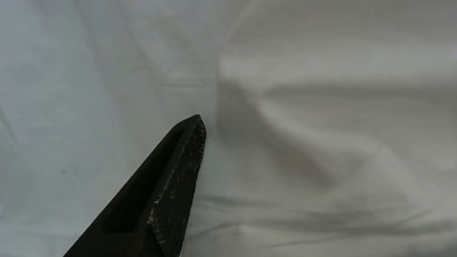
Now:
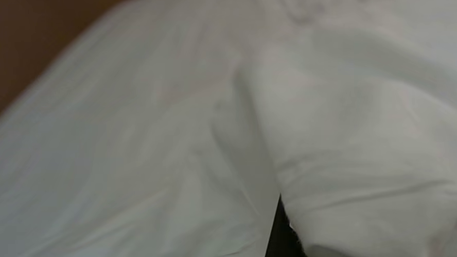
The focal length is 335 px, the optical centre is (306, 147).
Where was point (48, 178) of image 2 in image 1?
out of view
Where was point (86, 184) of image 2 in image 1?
out of view
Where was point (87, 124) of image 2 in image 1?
out of view
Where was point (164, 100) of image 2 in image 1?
out of view
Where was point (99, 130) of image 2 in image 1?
out of view
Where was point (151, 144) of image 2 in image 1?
out of view
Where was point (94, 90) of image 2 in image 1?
out of view
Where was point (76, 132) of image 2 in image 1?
out of view
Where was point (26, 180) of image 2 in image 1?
out of view
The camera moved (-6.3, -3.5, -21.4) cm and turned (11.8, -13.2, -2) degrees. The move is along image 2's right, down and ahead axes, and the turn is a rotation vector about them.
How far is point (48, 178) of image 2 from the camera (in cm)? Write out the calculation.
Match in image 1: out of view, so can't triangulate
Estimated depth ≈ 81.9 cm
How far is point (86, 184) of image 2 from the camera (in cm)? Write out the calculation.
Match in image 1: out of view, so can't triangulate
Estimated depth ≈ 75.8 cm
